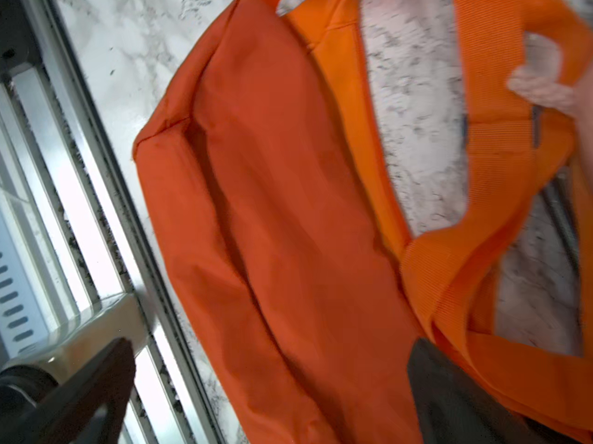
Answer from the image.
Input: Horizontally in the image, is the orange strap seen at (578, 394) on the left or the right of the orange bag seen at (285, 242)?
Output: right
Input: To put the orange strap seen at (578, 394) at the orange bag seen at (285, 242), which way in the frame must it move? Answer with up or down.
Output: up
